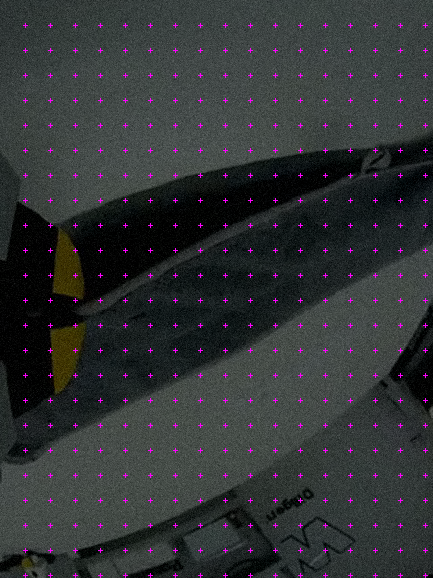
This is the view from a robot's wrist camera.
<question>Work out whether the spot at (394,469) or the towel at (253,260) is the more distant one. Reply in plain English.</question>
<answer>The spot at (394,469), it's more distant.</answer>
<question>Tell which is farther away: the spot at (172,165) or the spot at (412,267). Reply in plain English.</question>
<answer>The spot at (412,267) sits farther back.</answer>
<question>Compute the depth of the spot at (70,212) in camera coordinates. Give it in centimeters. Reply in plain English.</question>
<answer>Maybe 13 cm.</answer>
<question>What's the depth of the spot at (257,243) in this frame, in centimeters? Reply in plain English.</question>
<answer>19 cm.</answer>
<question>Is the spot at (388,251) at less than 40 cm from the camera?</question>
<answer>Yes</answer>
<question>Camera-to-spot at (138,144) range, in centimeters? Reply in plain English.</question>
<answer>About 13 cm from the camera.</answer>
